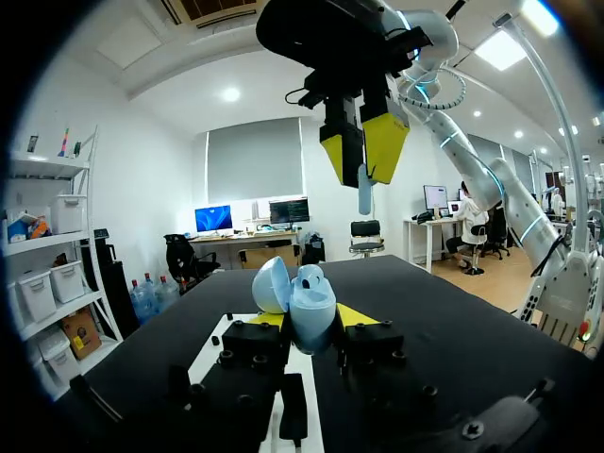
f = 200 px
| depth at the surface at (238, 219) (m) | 2.81 |
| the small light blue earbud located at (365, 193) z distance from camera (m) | 0.11 |
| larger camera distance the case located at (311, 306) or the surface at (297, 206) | surface at (297, 206) |
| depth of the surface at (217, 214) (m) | 2.63 |
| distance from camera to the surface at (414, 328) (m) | 0.25 |
